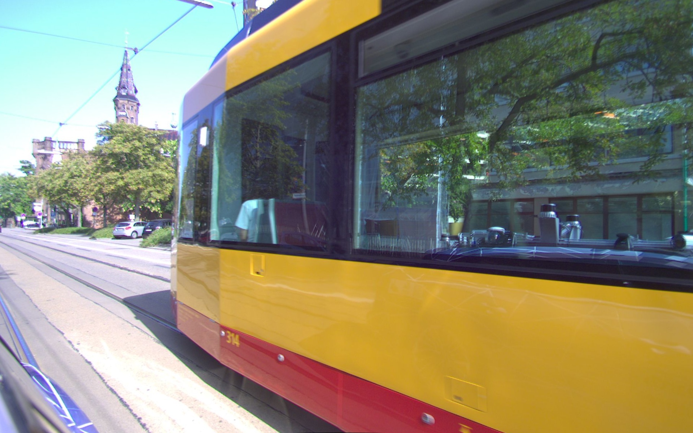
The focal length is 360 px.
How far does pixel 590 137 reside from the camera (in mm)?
3307

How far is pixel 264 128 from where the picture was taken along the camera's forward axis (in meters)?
2.61

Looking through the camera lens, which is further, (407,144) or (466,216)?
(407,144)

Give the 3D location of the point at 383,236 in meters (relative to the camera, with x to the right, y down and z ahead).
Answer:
(0.47, 0.23, 4.04)

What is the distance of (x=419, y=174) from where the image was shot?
14.6 feet

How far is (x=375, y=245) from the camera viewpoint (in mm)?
4076

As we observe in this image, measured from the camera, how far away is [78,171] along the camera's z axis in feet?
159

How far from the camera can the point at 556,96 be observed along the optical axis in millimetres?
3350

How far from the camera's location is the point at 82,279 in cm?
937

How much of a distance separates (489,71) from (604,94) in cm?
245

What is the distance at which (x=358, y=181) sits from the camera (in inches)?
79.0

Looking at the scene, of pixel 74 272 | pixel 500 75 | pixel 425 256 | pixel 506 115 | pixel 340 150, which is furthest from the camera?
pixel 74 272

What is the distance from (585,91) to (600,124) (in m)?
0.37

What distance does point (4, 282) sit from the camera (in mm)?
9154

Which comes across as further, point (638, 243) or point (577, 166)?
point (577, 166)

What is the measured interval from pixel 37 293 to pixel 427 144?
830 centimetres

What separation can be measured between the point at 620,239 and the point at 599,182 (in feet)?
1.74

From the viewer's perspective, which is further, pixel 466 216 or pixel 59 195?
pixel 59 195

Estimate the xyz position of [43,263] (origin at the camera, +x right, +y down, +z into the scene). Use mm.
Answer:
(-11016, 1757, 13351)

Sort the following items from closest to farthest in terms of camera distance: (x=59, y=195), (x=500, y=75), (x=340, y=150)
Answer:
(x=500, y=75), (x=340, y=150), (x=59, y=195)

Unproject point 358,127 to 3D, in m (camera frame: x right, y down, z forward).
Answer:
(0.11, -0.53, 2.26)

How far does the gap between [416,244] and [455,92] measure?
2.96 meters

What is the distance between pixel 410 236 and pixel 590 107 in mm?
2124
